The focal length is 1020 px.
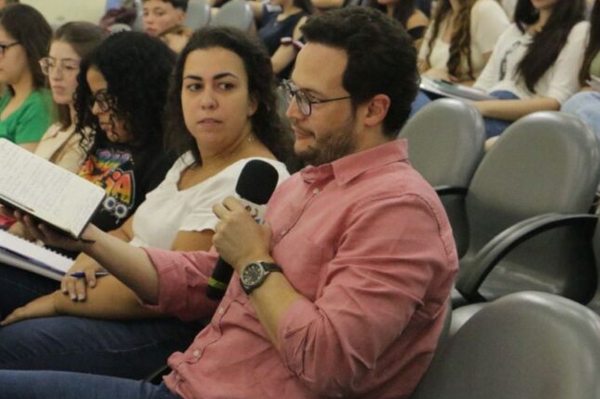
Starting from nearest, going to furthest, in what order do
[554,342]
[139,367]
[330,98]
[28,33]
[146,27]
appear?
[554,342] < [330,98] < [139,367] < [28,33] < [146,27]

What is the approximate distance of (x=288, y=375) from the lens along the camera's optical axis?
1.56m

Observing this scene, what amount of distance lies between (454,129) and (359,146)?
4.58 ft

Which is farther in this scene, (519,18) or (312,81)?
(519,18)

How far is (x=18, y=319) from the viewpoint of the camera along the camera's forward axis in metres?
2.18

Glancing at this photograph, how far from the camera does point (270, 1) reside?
5812 mm

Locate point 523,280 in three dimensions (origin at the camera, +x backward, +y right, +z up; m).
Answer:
(-2.67, 0.58, -0.21)

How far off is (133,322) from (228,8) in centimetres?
471

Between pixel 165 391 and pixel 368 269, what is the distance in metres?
0.46

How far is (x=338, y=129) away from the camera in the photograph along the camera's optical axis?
1.67m

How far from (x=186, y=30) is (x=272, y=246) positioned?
3.38 metres

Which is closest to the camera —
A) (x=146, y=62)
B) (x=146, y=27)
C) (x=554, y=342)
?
(x=554, y=342)

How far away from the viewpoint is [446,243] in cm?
155

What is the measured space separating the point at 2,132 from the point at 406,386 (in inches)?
87.8

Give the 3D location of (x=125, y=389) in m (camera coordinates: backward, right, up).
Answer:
(-1.74, -0.30, -0.32)

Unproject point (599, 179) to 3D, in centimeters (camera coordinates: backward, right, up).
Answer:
(-261, 76, 5)

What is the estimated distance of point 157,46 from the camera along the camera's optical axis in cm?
267

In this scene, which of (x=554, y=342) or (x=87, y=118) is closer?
(x=554, y=342)

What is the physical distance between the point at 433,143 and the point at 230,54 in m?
1.03

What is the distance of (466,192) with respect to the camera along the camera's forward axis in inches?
115

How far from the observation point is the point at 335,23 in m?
1.67

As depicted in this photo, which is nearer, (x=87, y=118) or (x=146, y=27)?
(x=87, y=118)

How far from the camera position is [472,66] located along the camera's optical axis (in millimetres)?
4194
